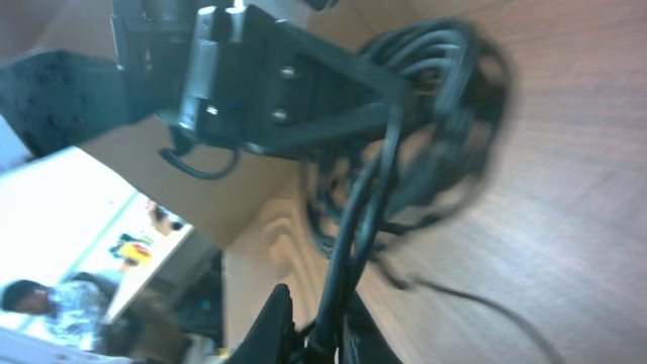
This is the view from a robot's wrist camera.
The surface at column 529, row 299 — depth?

26.4 centimetres

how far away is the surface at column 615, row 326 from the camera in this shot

21.7 centimetres

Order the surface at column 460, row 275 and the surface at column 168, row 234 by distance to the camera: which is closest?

The surface at column 460, row 275

